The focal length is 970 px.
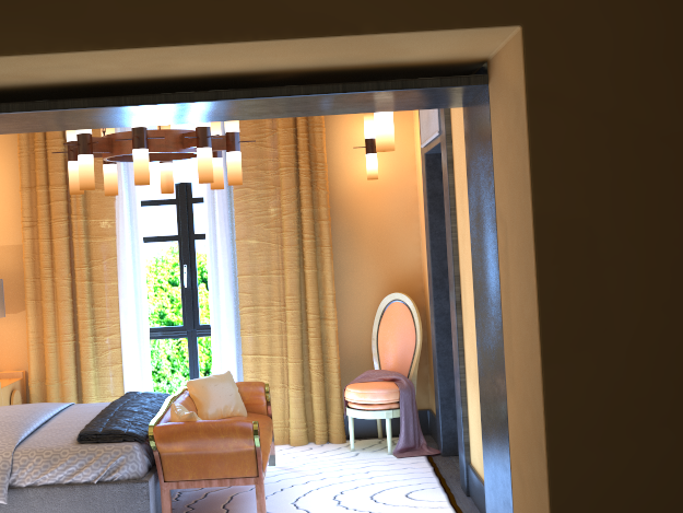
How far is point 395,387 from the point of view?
7.10 meters

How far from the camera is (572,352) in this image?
2.95m

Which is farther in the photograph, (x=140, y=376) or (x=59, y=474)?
(x=140, y=376)

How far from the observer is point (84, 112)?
3511 mm

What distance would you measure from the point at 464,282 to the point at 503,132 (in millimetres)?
2493

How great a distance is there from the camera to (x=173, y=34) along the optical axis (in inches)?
114

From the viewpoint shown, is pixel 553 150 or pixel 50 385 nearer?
pixel 553 150

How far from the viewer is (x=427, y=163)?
22.7ft

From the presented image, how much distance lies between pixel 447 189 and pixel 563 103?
117 inches

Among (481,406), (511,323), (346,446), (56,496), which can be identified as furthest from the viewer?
(346,446)

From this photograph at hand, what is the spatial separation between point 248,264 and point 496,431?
4082 mm

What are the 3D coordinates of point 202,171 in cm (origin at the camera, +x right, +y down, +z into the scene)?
(-78, -48, 542)

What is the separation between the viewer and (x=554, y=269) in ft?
9.66

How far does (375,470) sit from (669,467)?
12.5 feet

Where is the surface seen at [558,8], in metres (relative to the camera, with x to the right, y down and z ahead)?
(0.65, -0.75, 2.93)

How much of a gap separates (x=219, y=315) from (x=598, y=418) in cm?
498

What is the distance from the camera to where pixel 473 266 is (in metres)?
4.03

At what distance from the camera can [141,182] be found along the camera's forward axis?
17.3 ft

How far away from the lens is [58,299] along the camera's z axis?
24.4ft

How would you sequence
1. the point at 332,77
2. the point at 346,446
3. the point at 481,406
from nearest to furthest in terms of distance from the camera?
the point at 332,77
the point at 481,406
the point at 346,446

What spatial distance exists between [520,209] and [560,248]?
8.4 inches

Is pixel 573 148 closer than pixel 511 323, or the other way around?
pixel 573 148

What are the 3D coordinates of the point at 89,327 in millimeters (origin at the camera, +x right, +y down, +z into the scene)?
(-1961, 552, 7461)
